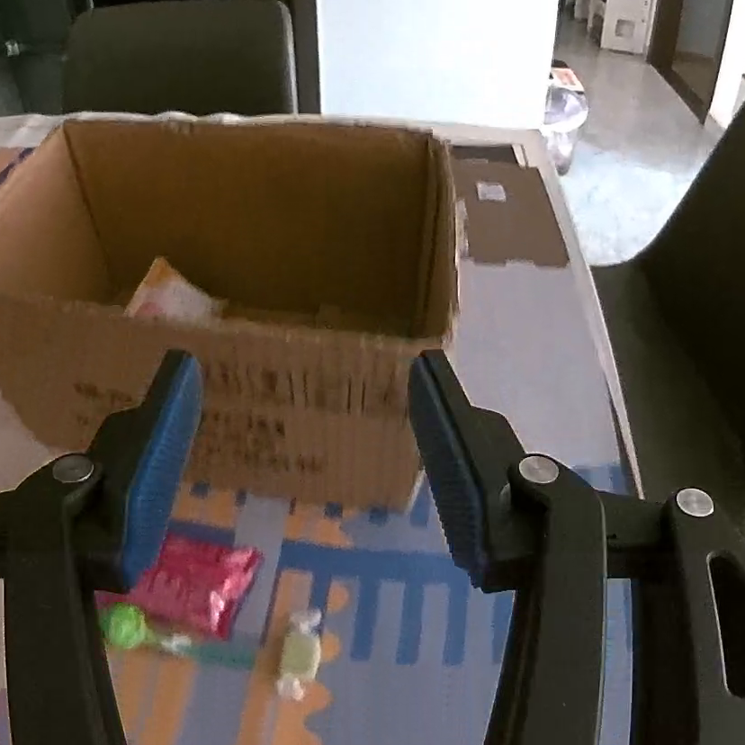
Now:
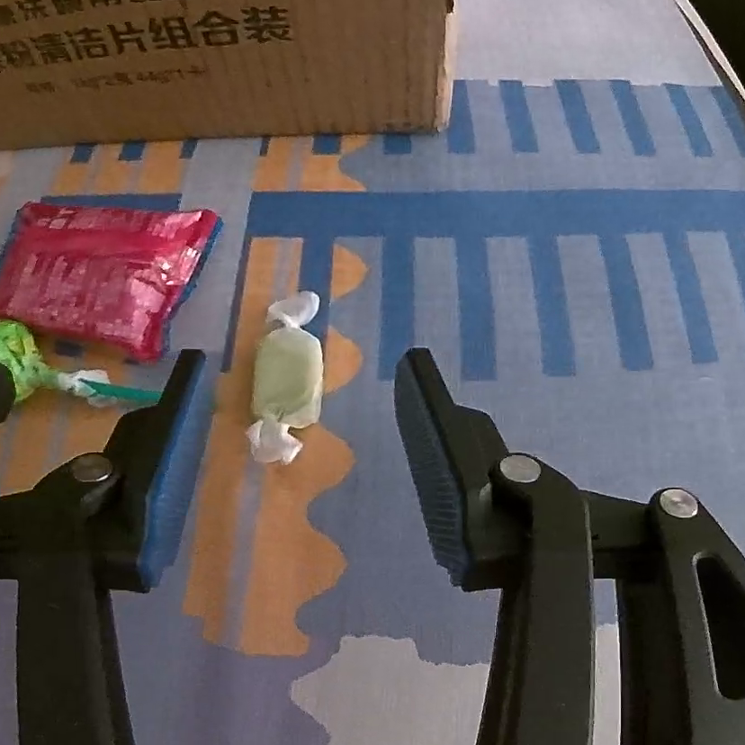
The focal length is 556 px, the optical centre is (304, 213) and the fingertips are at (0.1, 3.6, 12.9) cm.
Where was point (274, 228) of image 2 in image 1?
[296, 564]
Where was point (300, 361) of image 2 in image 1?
[308, 649]
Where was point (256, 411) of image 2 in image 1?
[281, 672]
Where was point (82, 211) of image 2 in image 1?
[173, 539]
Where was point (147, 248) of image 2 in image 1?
[219, 573]
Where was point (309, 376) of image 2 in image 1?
[312, 657]
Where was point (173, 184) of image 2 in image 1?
[228, 522]
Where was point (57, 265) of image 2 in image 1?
[160, 574]
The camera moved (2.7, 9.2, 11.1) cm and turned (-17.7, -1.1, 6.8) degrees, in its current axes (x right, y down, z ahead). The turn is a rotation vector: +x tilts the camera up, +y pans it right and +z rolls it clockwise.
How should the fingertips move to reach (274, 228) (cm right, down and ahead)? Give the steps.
In image 1: (296, 564)
Lens distortion: too large to triangulate
Depth ≈ 17.6 cm
Right of the camera = (x − centre x) × depth ÷ focal length = (274 − 304) × 17.6 ÷ 556 = -0.9 cm
Down from the camera = (y − centre y) × depth ÷ focal length = (228 − 213) × 17.6 ÷ 556 = 0.5 cm
Offset = (right, down, depth) − fingertips = (-0.9, 0.5, 17.6) − (0.1, 3.6, 12.9) = (-1.0, -3.1, 4.7) cm
Between the fingers? no
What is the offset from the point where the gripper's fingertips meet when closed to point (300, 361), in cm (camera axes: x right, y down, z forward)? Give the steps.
In image 1: (308, 649)
Lens distortion: too large to triangulate
Depth ≈ 13.8 cm
Right of the camera = (x − centre x) × depth ÷ focal length = (300 − 304) × 13.8 ÷ 556 = -0.1 cm
Down from the camera = (y − centre y) × depth ÷ focal length = (361 − 213) × 13.8 ÷ 556 = 3.7 cm
Offset = (right, down, depth) − fingertips = (-0.1, 3.7, 13.8) − (0.1, 3.6, 12.9) = (-0.2, 0.1, 0.9) cm
Between the fingers? maybe
